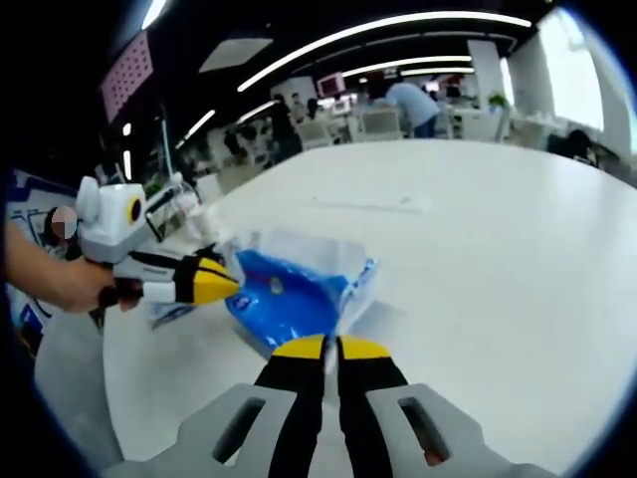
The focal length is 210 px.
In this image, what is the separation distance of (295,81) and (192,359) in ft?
19.00

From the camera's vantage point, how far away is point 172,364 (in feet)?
0.57

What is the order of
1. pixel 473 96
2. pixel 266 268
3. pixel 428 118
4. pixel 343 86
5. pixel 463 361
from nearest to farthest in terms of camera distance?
pixel 463 361, pixel 266 268, pixel 428 118, pixel 343 86, pixel 473 96

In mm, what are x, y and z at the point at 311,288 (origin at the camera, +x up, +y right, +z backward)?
(-34, -13, -156)

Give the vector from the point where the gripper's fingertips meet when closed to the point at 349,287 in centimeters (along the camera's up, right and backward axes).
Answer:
(2.6, 0.3, -0.8)

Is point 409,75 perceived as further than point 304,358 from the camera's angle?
Yes

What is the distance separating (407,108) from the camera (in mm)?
1894

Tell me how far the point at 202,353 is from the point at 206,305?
83 mm

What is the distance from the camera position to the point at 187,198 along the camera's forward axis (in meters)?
0.41

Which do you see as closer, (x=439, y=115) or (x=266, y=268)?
(x=266, y=268)

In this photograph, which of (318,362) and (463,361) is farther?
(463,361)

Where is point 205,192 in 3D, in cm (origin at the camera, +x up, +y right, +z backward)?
(50.5, -124.7, -184.1)

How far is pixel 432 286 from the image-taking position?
0.19 m

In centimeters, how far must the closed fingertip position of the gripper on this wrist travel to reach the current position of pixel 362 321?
6.4

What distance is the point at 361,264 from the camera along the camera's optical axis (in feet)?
0.49

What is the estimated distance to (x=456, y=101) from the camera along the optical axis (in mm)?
3476

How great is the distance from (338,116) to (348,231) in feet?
11.60

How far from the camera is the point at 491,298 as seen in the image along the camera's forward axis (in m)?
0.15

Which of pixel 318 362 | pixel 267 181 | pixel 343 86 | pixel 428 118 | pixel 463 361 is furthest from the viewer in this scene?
pixel 343 86

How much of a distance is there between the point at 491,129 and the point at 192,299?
3.08m

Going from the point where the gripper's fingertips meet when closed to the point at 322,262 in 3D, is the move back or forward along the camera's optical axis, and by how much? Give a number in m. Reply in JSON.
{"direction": "forward", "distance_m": 0.032}

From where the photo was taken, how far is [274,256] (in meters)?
0.18

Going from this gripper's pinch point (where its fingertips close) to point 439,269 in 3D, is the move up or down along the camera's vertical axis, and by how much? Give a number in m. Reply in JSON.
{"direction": "up", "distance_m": 0.026}

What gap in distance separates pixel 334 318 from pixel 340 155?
2.405 feet

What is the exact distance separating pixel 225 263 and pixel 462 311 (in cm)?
33.5

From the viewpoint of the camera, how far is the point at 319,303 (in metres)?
0.15

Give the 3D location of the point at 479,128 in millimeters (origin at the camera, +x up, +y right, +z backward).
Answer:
(1452, 1929, -1889)
